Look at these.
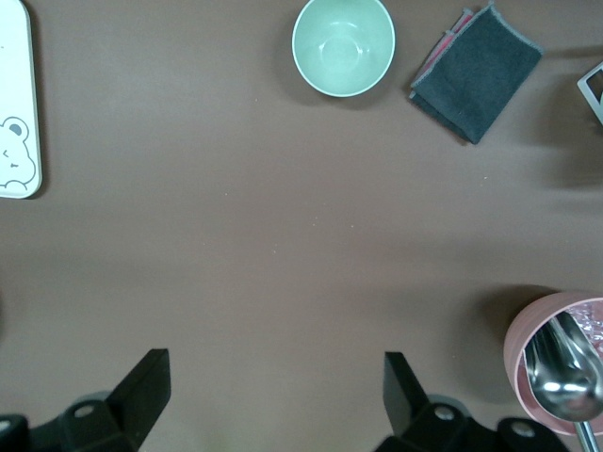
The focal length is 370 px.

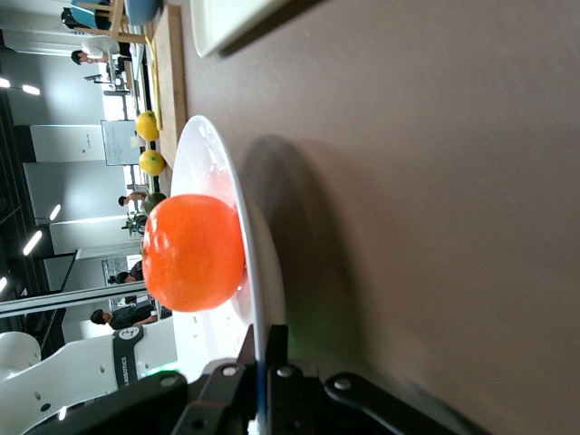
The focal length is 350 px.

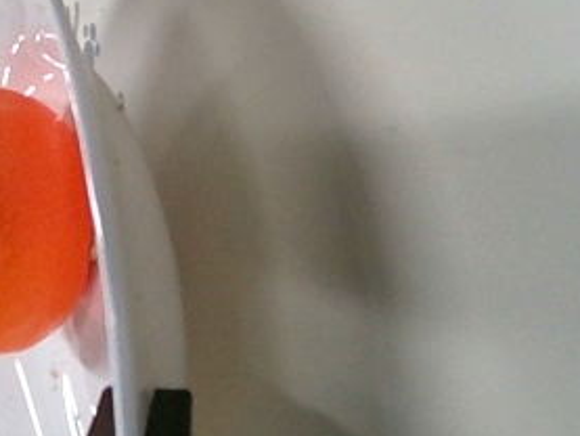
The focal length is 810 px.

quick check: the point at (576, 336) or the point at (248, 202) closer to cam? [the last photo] The point at (576, 336)
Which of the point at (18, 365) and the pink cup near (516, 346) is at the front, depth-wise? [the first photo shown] The pink cup near (516, 346)
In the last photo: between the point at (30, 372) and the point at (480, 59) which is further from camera The point at (30, 372)
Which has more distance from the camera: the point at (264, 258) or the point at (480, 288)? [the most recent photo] The point at (264, 258)
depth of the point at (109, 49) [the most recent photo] 26.0 cm
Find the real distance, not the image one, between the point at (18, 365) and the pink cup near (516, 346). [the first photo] 74.0 cm
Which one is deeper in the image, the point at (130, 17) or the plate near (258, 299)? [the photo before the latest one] The point at (130, 17)
